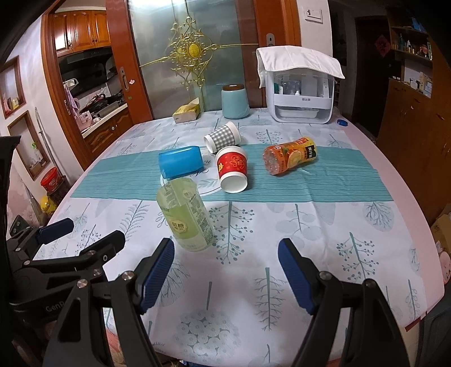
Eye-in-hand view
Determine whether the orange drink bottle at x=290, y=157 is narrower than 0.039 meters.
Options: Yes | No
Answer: No
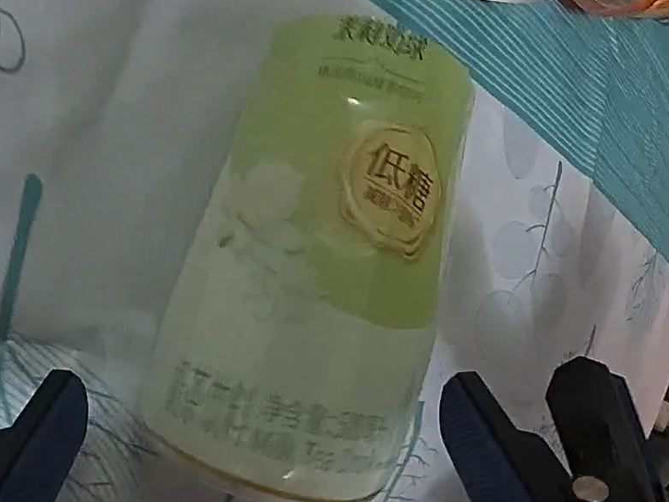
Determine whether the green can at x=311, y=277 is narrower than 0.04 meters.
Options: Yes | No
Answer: No
